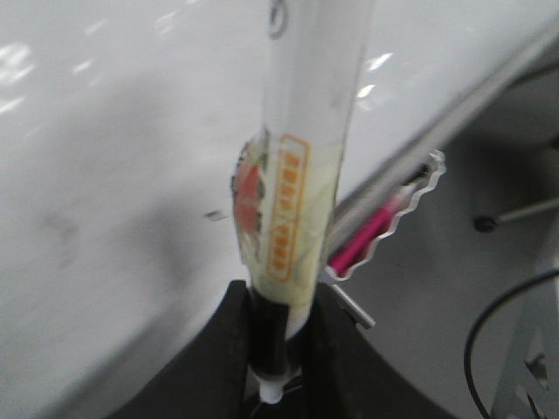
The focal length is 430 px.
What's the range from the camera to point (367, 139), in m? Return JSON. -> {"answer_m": 0.227}
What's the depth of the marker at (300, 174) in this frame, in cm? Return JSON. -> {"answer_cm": 7.1}
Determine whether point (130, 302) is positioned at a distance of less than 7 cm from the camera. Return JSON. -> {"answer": false}
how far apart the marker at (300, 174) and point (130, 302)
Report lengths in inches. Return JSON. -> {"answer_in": 3.8}
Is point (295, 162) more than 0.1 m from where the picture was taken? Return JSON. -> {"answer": false}
